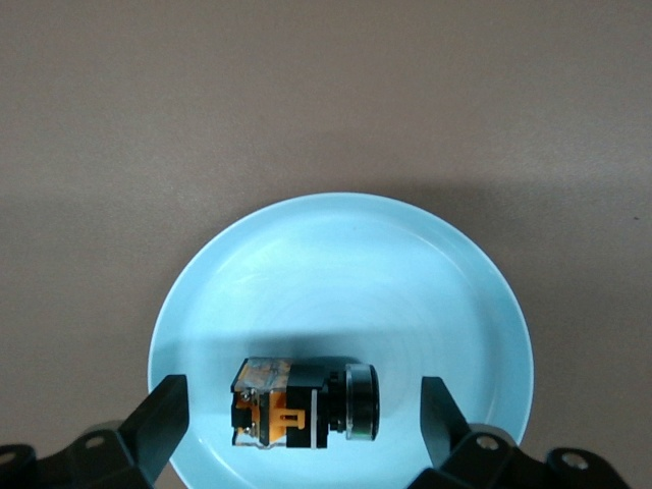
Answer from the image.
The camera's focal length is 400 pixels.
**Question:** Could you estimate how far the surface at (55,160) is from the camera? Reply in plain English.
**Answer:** Measured from the camera, the surface at (55,160) is 19.6 cm away.

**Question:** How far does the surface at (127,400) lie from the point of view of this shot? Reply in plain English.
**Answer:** Measured from the camera, the surface at (127,400) is 21.1 cm away.

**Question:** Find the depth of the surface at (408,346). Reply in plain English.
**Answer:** Seen from the camera, the surface at (408,346) lies at a depth of 20.1 cm.

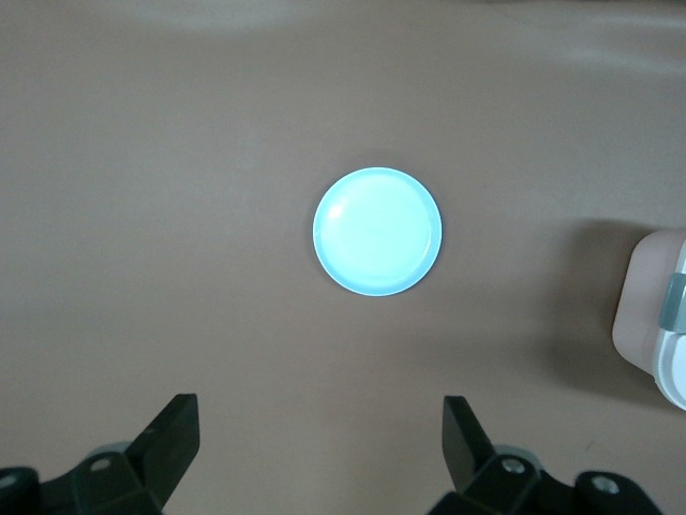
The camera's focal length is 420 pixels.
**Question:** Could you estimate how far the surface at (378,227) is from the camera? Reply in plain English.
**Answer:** Measured from the camera, the surface at (378,227) is 61.3 cm away.

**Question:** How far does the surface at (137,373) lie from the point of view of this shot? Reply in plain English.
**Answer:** Measured from the camera, the surface at (137,373) is 65.7 cm away.

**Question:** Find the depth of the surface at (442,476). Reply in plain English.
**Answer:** Seen from the camera, the surface at (442,476) lies at a depth of 63.9 cm.

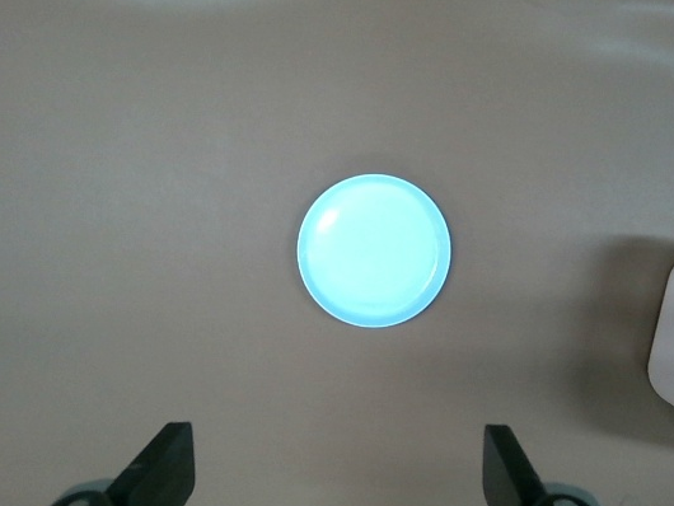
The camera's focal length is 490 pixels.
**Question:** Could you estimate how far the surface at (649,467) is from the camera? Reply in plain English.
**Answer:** Measured from the camera, the surface at (649,467) is 59.6 cm away.

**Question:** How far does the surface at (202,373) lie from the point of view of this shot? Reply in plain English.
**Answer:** Measured from the camera, the surface at (202,373) is 63.4 cm away.

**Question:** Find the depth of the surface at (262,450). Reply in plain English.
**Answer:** Seen from the camera, the surface at (262,450) lies at a depth of 63.0 cm.

